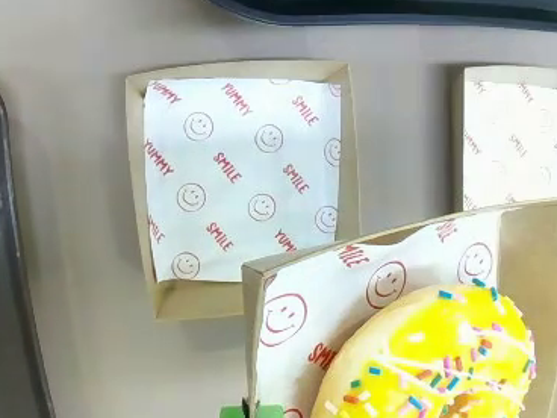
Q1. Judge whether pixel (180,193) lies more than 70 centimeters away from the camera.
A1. nope

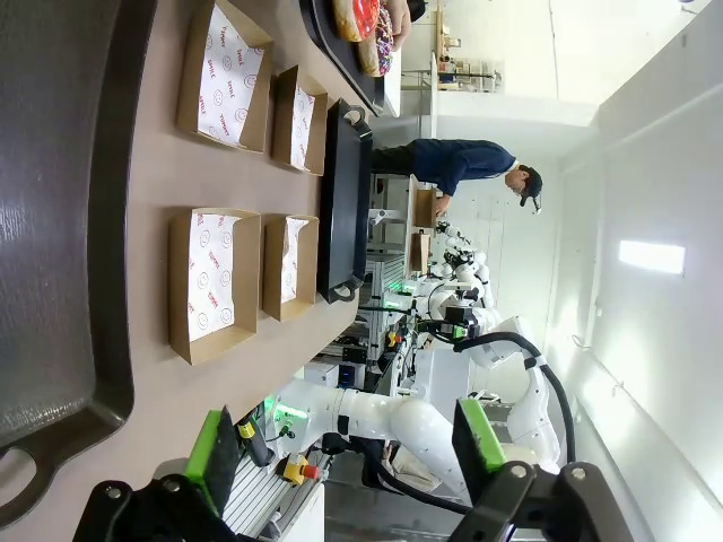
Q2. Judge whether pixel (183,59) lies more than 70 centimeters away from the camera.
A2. nope

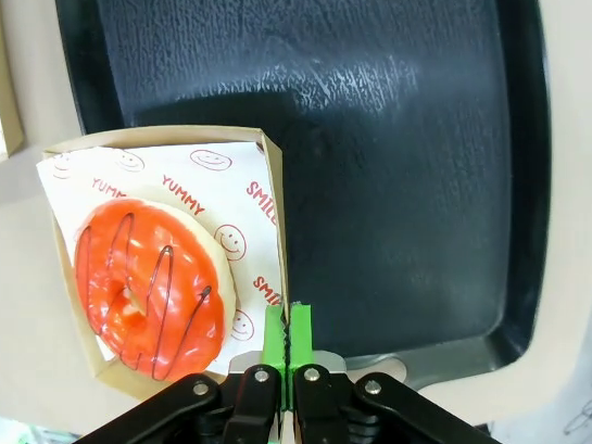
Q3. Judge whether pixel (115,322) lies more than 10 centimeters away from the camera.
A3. yep

